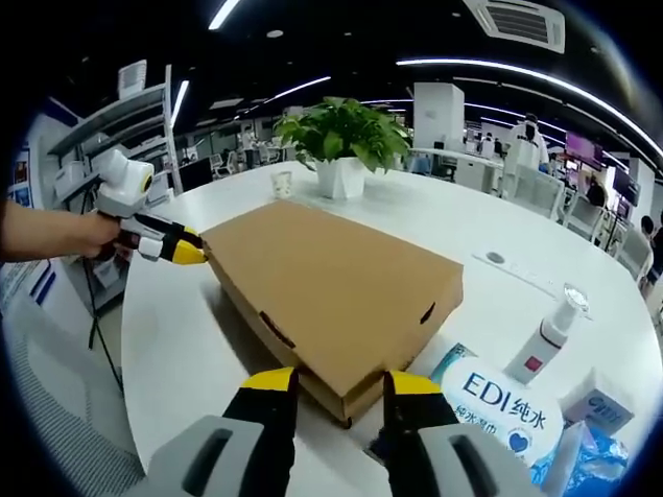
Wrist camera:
Q1. Is the separation between the surface at (x=326, y=164) and the camera under 1000 mm? (Y/N)
A1. Y

Q2. Given the surface at (x=251, y=306) and the surface at (x=265, y=244), return the one closer to the camera. Answer in a sentence.
A2. The surface at (x=251, y=306) is nearer.

Q3. Depth comparison between the surface at (x=211, y=375) and the surface at (x=441, y=99): which is farther? Answer in a sentence.
A3. It's the surface at (x=441, y=99).

Q4. Distance of the surface at (x=382, y=308) from the lens in mm? Tell me briefly.
A4. About 131 mm from the camera.

Q5. the depth at the surface at (x=486, y=150) in mm? Answer in a sentence.
A5. It's roughly 3802 mm from the lens.

Q6. distance the surface at (x=486, y=150) and the surface at (x=265, y=244)
Answer in mm. Answer in a sentence.
A6. That's roughly 5573 mm.

Q7. how far apart the surface at (x=382, y=308) and the surface at (x=211, y=375)
Answer in mm. Tell me briefly.
A7. Just about 194 mm.

